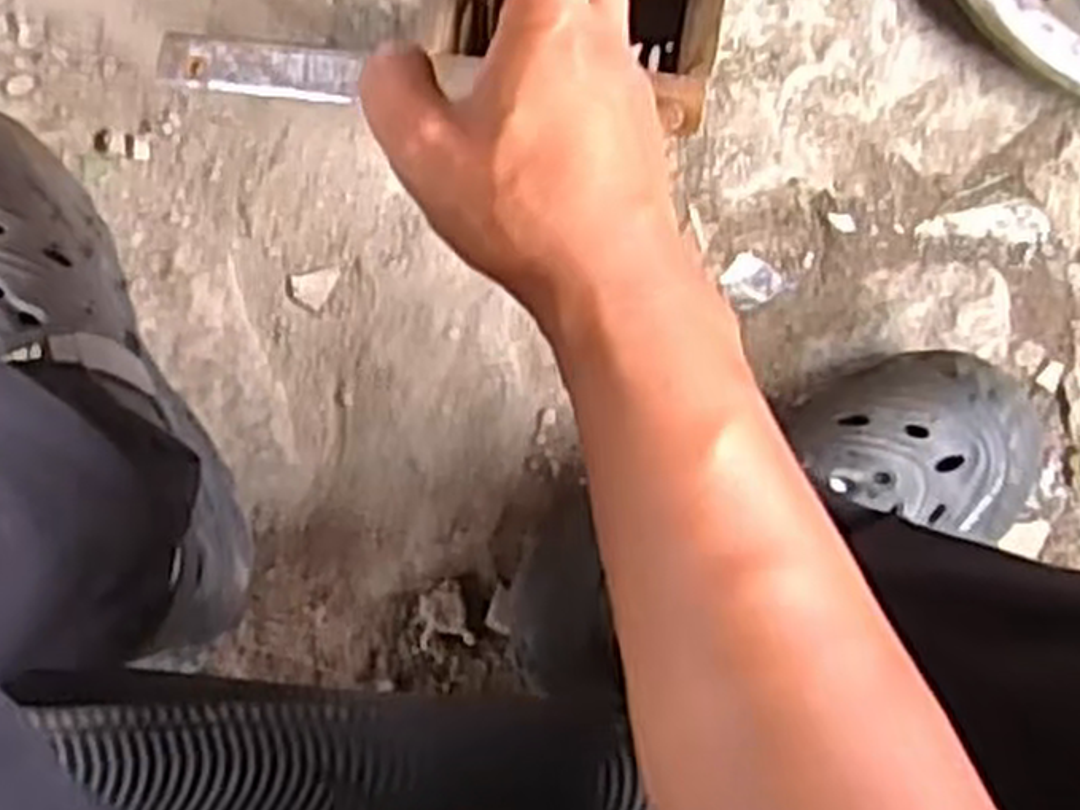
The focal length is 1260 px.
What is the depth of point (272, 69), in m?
0.562
